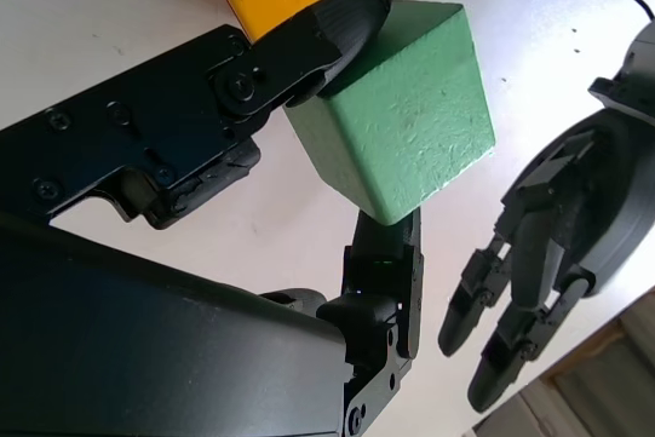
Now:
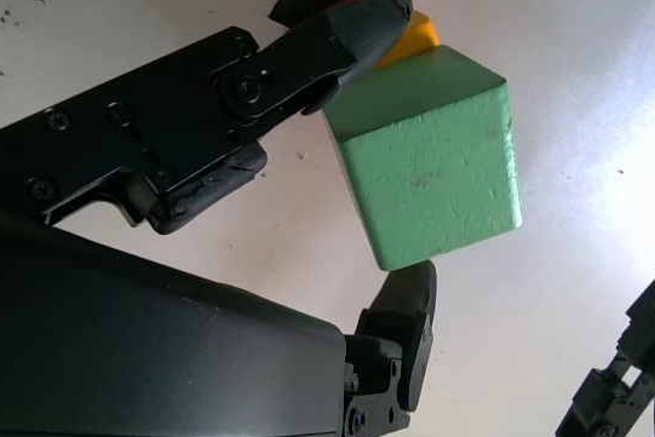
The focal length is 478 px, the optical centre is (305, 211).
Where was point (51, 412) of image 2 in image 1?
on the gripper
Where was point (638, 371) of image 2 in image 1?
[508, 245]
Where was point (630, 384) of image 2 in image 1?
[502, 257]
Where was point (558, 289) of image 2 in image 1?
[456, 190]
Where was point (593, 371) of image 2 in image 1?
[477, 250]
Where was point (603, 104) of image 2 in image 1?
[486, 23]
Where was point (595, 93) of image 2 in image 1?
[479, 13]
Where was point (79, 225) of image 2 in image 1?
hidden
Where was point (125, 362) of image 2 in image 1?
on the gripper
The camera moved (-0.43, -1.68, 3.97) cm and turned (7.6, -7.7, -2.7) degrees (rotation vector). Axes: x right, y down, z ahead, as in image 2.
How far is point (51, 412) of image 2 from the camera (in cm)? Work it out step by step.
Match in image 1: it moves with the camera, so can't triangulate
Estimated depth ≈ 5.2 cm
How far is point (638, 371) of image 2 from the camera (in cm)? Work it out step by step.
Match in image 1: (508, 245)
Lens distortion: small
With the camera's turn undone = (508, 245) rotated by (-7.6, 7.7, 2.7) degrees = (591, 327)
Parallax in x = 591 - 638 = -47 px
Pixels from centre = 591 - 305 = 286 px
Depth = (focal length × move right - pixels from centre × move ahead) / parallax = (478 × (-0.43) - 286 × 3.97) / (-47) = (-205.54 - 1135.42) / (-47) = -1340.96 / (-47) = 28.5 cm
